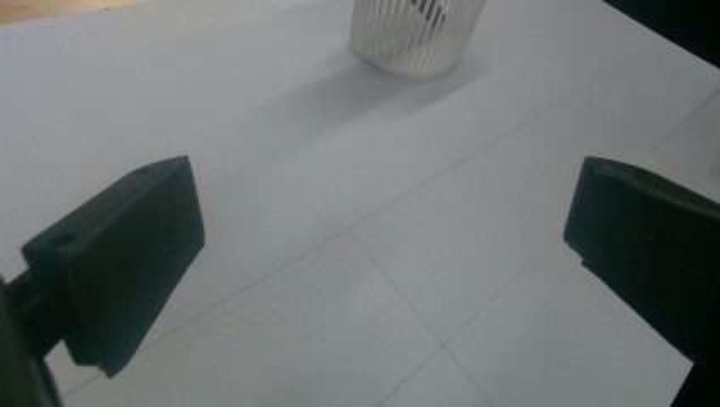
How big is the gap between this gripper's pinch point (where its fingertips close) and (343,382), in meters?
0.13

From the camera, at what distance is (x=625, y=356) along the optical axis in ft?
0.76

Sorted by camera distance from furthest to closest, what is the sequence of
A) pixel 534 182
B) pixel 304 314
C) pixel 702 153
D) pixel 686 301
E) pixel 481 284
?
pixel 702 153
pixel 534 182
pixel 481 284
pixel 304 314
pixel 686 301

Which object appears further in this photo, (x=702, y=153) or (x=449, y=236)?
(x=702, y=153)

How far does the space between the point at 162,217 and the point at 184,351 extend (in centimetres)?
14.7

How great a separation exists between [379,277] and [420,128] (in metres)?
0.14

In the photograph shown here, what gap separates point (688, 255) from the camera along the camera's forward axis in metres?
0.06

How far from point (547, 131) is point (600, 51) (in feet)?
0.65

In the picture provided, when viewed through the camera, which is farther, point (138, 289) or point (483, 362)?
point (483, 362)

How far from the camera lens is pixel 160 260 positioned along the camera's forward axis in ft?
0.23

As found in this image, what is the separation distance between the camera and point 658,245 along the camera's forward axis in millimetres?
68

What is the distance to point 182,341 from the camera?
191mm

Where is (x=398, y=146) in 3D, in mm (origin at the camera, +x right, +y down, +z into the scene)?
(31, -46, 298)

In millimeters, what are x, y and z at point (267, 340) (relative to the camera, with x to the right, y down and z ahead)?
(-50, 74, 199)

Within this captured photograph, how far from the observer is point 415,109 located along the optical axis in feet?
1.07

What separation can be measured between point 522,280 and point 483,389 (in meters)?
0.08

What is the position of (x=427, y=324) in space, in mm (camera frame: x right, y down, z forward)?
(40, 72, 220)

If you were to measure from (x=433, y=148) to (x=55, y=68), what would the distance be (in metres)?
0.30

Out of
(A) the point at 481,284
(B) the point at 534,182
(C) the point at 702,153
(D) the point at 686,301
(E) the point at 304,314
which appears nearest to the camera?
(D) the point at 686,301

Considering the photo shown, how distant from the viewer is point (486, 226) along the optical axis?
0.27 metres

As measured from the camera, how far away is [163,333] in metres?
0.19

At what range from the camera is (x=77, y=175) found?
0.760 ft

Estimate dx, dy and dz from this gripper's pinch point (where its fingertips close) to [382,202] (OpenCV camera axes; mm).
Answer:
(12, 4, 156)

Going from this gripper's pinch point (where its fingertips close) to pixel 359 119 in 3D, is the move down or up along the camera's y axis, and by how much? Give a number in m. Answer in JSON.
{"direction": "up", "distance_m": 0.065}

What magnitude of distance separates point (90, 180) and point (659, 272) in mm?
280

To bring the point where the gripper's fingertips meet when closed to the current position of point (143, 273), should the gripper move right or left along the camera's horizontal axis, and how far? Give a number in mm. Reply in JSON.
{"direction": "left", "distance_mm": 44}

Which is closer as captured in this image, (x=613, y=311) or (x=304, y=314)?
(x=304, y=314)
